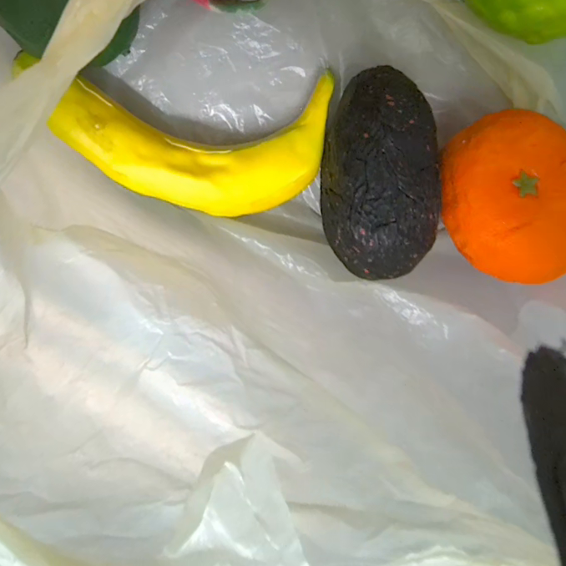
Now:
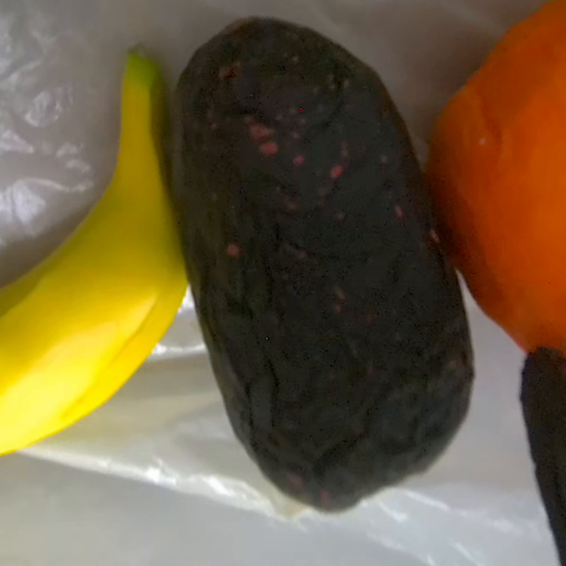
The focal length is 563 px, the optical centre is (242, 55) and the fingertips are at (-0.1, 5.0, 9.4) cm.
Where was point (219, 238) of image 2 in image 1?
[359, 133]
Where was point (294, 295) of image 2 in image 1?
[385, 159]
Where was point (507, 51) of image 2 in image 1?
[478, 122]
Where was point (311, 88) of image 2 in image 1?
[408, 92]
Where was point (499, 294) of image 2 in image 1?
[455, 199]
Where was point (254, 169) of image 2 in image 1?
[383, 109]
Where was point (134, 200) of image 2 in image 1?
[311, 127]
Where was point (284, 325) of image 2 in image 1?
[377, 167]
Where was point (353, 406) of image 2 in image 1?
[393, 208]
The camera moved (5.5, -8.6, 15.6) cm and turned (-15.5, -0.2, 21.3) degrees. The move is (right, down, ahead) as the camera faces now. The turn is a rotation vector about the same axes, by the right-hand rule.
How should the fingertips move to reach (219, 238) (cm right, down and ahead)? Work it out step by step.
Match in image 1: (359, 133)
Lens distortion: small
With the camera's turn undone = (359, 133) rotated by (15.5, 0.2, -21.3) degrees = (354, -66)
Parallax in y = -66 − 238 = -304 px
Pixels from centre = -66 − 55 = -121 px
Depth = (focal length × move down − pixels from centre × move ahead) / parallax = (563 × (-8.6) − (-121) × 15.6) / (-304) = (-4841.8 − (-1887.6)) / (-304) = -2954.2 / (-304) = 9.7 cm
Right of the camera ≈ -0.4 cm
Down from the camera ≈ 3.0 cm
Offset = (right, down, depth) − fingertips = (-0.4, 3.0, 9.7) − (-0.1, 5.0, 9.4) = (-0.3, -2.0, 0.3) cm
Between the fingers? maybe
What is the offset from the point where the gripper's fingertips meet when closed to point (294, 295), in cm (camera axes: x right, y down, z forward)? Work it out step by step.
Match in image 1: (385, 159)
Lens distortion: small
With the camera's turn undone = (385, 159) rotated by (15.5, 0.2, -21.3) degrees = (387, -51)
Parallax in y = -51 − 295 = -346 px
Pixels from centre = -51 − 55 = -106 px
Depth = (focal length × move down − pixels from centre × move ahead) / parallax = (563 × (-8.6) − (-106) × 15.6) / (-346) = (-4841.8 − (-1653.6)) / (-346) = -3188.2 / (-346) = 9.2 cm
Right of the camera ≈ 0.8 cm
Down from the camera ≈ 3.7 cm
Offset = (right, down, depth) − fingertips = (0.8, 3.7, 9.2) − (-0.1, 5.0, 9.4) = (0.9, -1.3, -0.2) cm
Between the fingers? maybe
